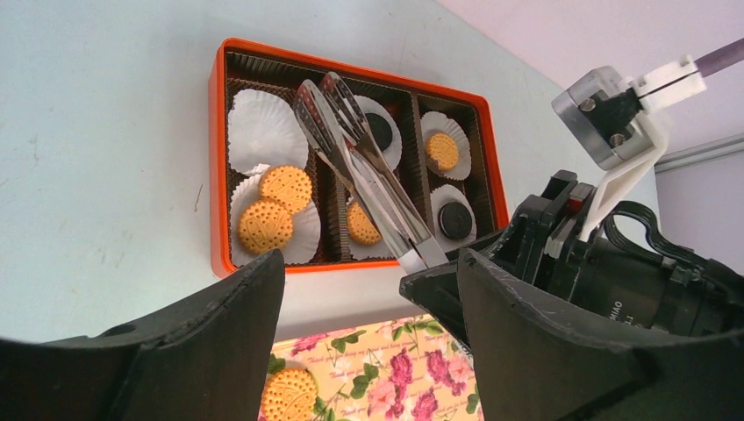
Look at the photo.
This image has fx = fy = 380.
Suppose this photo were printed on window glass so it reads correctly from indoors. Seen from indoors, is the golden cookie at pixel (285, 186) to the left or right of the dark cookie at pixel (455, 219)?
Left
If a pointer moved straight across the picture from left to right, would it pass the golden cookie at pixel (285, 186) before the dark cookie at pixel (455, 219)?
Yes
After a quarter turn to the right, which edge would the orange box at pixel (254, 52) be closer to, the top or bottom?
Top
